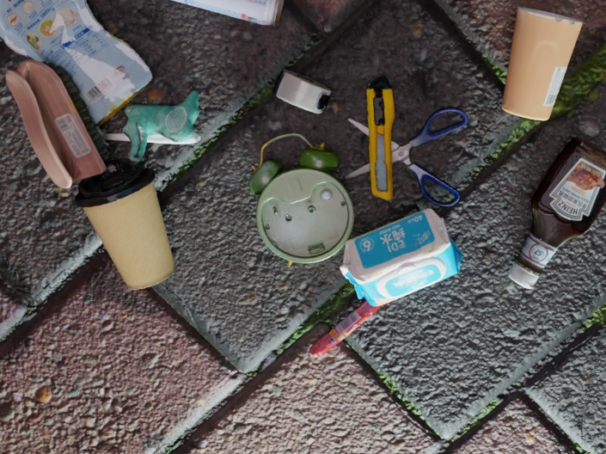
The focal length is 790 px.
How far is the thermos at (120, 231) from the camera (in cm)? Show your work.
Edge pixels: (104, 171), (169, 277)
True size across the view ≈ 14.7 cm
Apparent size = √((169 - 104)² + (277 - 171)²) = 124 px
Depth = focal length · true size / apparent size = 790 · 14.7 / 124 = 93.7 cm
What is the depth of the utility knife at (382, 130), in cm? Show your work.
Edge pixels: (380, 76), (380, 198)
True size across the view ≈ 14.8 cm
Apparent size = 198 - 76 = 122 px
Depth = focal length · true size / apparent size = 790 · 14.8 / 122 = 95.8 cm
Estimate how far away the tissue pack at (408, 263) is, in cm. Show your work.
Edge pixels: (343, 276), (447, 231)
True size across the view ≈ 13.7 cm
Apparent size = √((447 - 343)² + (276 - 231)²) = 113 px
Depth = focal length · true size / apparent size = 790 · 13.7 / 113 = 95.8 cm
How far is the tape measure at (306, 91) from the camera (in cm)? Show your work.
Edge pixels: (277, 82), (328, 104)
True size across the view ≈ 6.4 cm
Apparent size = √((328 - 277)² + (104 - 82)²) = 56 px
Depth = focal length · true size / apparent size = 790 · 6.4 / 56 = 90.3 cm
